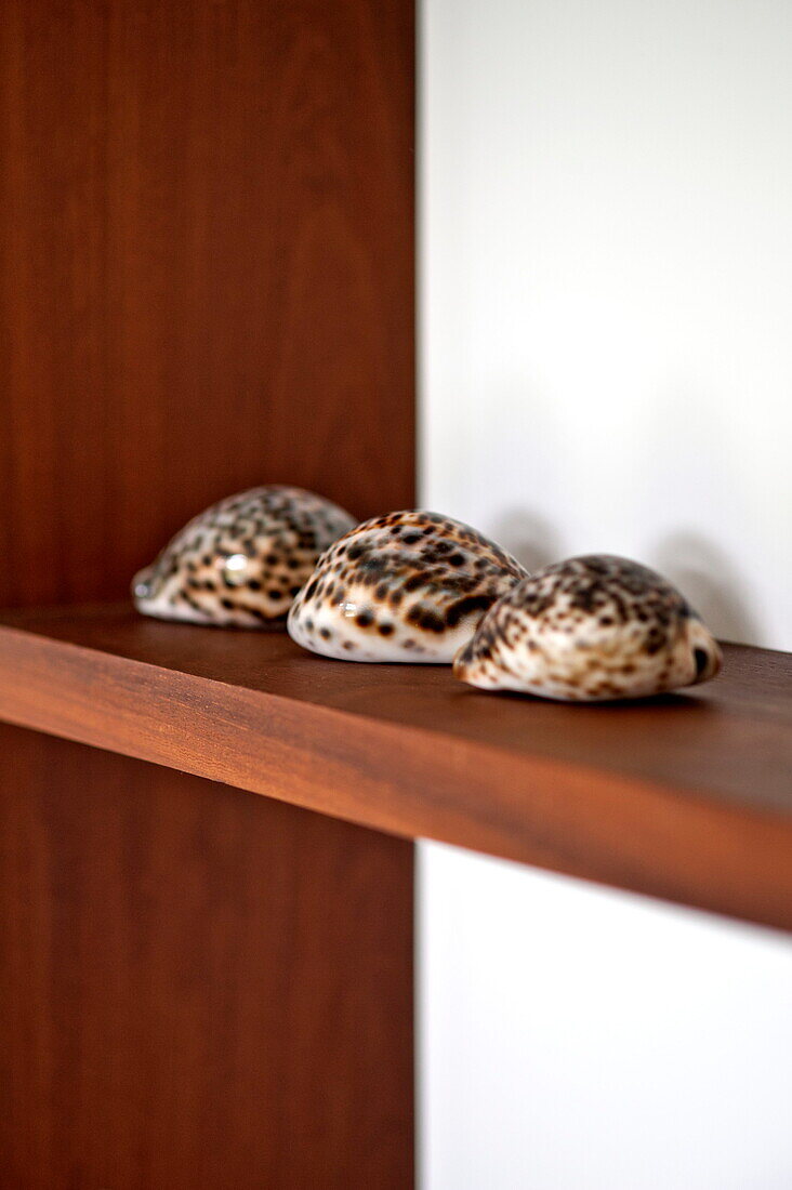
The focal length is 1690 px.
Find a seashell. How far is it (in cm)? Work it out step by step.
Position in the image: (590, 635)
Endpoints: (461, 650), (707, 631)
Span in pixels = √((707 − 461)² + (650 − 631)²) = 247 px
True span ≈ 7.5 cm
Depth = focal length × true span / span in pixels = 1690 × 7.5 / 247 = 51.3 cm
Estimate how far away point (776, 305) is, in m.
0.589
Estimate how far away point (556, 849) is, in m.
0.459
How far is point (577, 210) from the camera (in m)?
0.660
